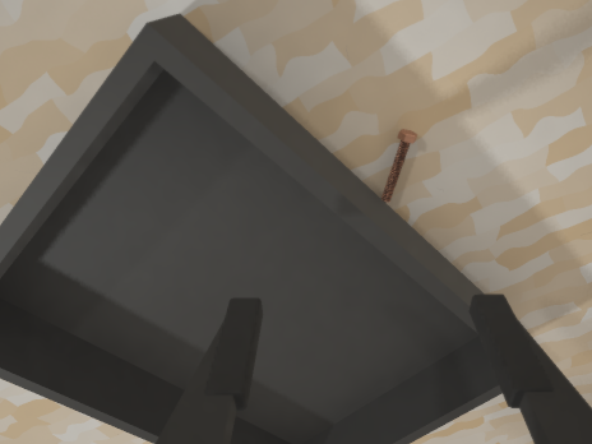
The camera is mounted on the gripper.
Can you tell how far the tray at 202,244 is from the camera?
Options: 26.7cm | 17.0cm
Answer:
17.0cm
How far does the camera sit from the bolt at 398,162?
Options: 14.5cm | 27.8cm
Answer:
14.5cm
Find the distance between the point at 280,95 and the camera.
Options: 28.8cm | 13.7cm | 60.9cm | 128.6cm
Answer:
13.7cm
In this picture, how far from the camera is the point at 562,7?
Options: 41.6cm | 22.1cm | 11.8cm | 78.3cm
Answer:
11.8cm
Out of the point at 70,162 and the point at 235,436, which is closer in?
Options: the point at 235,436 | the point at 70,162
Answer:
the point at 70,162
